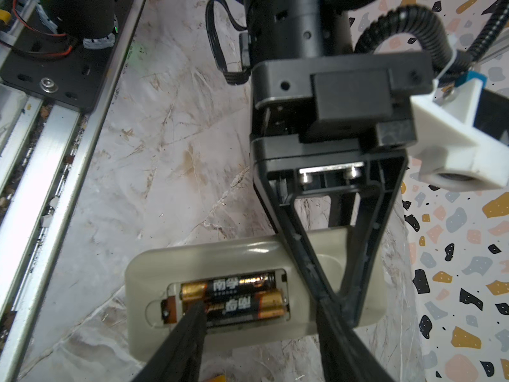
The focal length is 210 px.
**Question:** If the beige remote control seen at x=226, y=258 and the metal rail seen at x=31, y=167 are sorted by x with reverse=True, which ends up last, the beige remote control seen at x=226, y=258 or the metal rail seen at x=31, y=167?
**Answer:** the metal rail

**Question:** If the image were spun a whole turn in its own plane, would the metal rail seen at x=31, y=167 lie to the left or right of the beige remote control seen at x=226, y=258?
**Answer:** left

